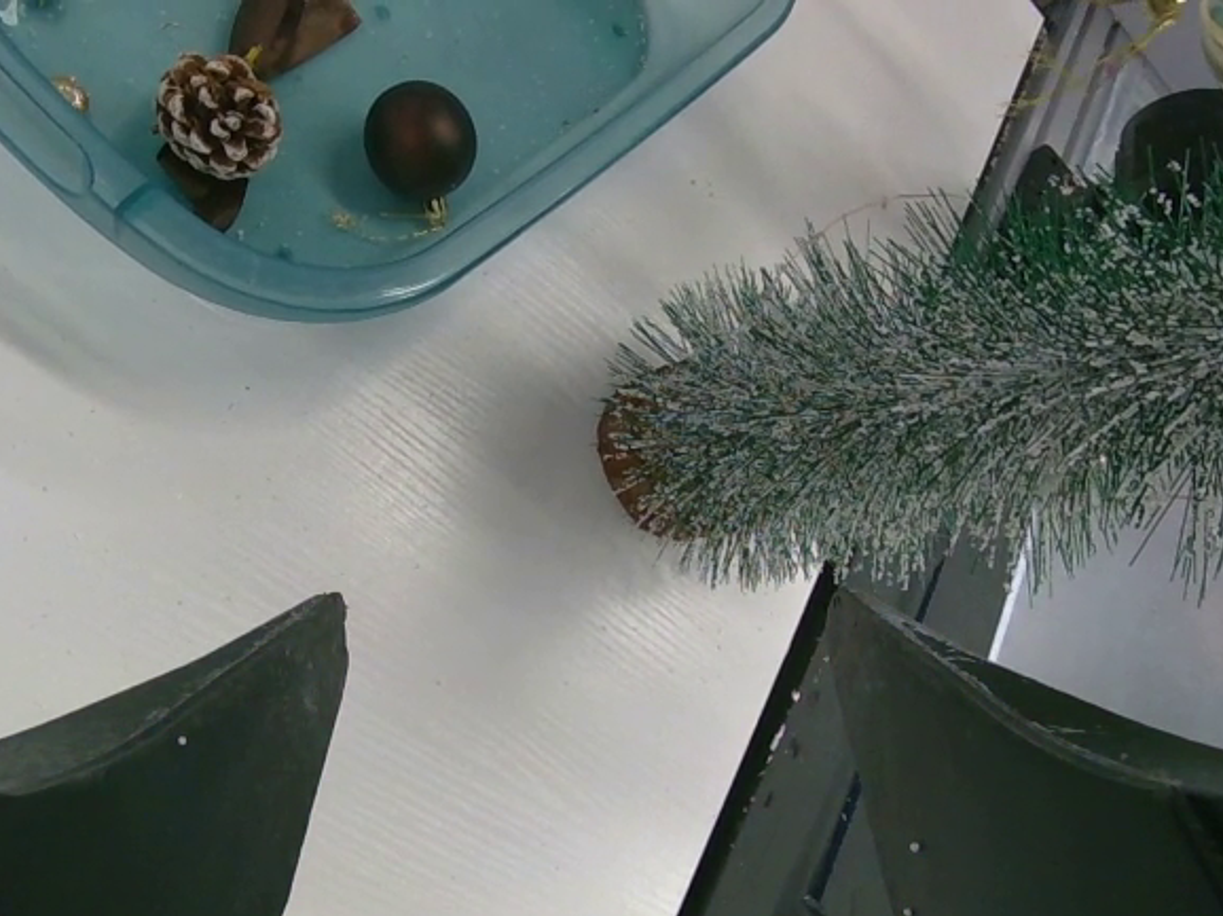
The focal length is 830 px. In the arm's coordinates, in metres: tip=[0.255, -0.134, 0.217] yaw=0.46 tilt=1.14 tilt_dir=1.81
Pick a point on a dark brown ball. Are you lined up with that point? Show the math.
Dark brown ball: at (422, 138)
Where the gripper would land, going straight down: (363, 656)
Gap right in the image ≈ 0.003 m
Gap up in the image ≈ 0.208 m
Image right, in the arm's axes = (cos(yaw), sin(yaw)) = (cos(0.46), sin(0.46)) = (0.896, 0.444)
Image up, in the arm's axes = (-sin(yaw), cos(yaw)) = (-0.444, 0.896)
Move = gap right · image right + gap up · image up = 0.003 · (0.896, 0.444) + 0.208 · (-0.444, 0.896) = (-0.090, 0.188) m
New position = tip + move = (0.255, -0.134) + (-0.090, 0.188) = (0.165, 0.054) m
Distance to move = √((-0.090)² + 0.188²) = 0.208 m
Lined up (within 0.02 m)? 0.208 ≥ 0.02, so no
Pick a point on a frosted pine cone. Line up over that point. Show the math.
Frosted pine cone: at (218, 111)
Where the gripper would land, going straight down: (363, 656)
Gap right in the image ≈ -0.073 m
Gap up in the image ≈ 0.199 m
Image right, in the arm's axes = (cos(yaw), sin(yaw)) = (cos(0.46), sin(0.46)) = (0.896, 0.444)
Image up, in the arm's axes = (-sin(yaw), cos(yaw)) = (-0.444, 0.896)
Move = gap right · image right + gap up · image up = -0.073 · (0.896, 0.444) + 0.199 · (-0.444, 0.896) = (-0.154, 0.146) m
New position = tip + move = (0.255, -0.134) + (-0.154, 0.146) = (0.101, 0.012) m
Distance to move = √((-0.154)² + 0.146²) = 0.212 m
Lined up before the move (within 0.02 m)? 0.212 ≥ 0.02, so no
